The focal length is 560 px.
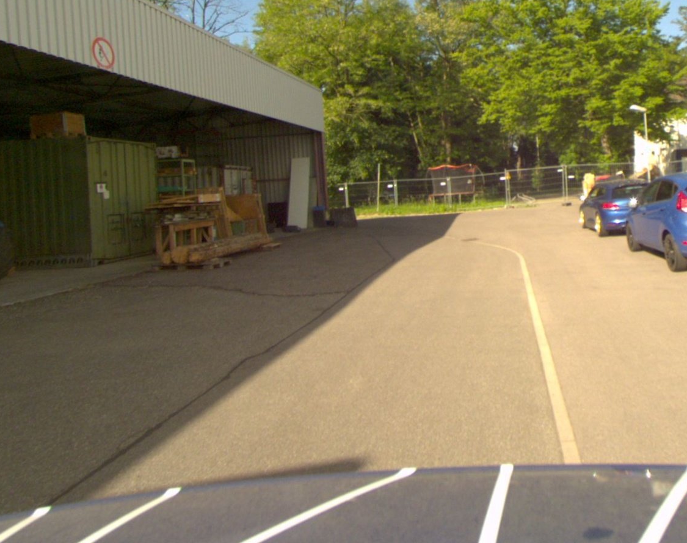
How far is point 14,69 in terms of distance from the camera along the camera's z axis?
54.8 ft

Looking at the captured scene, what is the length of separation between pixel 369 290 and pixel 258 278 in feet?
10.2

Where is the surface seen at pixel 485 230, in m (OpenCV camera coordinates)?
(4.90, -1.31, 18.54)

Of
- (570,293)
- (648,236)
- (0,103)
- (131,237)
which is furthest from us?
(0,103)

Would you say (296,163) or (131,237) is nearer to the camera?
(131,237)

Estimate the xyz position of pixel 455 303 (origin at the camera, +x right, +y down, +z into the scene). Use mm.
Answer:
(1619, 470, 7783)

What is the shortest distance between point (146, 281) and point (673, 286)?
959cm

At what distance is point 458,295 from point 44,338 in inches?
200

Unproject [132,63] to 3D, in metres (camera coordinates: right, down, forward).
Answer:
(-3.96, -4.20, 12.34)

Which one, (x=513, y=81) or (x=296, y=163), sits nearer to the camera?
(x=296, y=163)

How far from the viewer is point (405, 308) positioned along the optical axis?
25.6ft

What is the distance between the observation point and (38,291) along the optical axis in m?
12.1

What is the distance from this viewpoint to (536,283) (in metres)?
8.66

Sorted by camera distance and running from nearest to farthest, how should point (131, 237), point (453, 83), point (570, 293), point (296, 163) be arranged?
point (570, 293)
point (131, 237)
point (296, 163)
point (453, 83)

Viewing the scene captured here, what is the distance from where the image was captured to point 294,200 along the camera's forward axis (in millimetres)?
23749

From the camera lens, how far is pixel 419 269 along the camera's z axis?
35.7ft

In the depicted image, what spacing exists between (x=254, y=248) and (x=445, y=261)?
198 inches

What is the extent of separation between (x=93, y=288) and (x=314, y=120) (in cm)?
1248

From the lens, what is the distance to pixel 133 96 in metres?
21.2

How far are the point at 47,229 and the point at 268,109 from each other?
6695 mm

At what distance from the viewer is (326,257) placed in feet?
45.2

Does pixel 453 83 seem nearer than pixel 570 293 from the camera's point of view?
No

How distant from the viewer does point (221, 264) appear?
44.6 feet
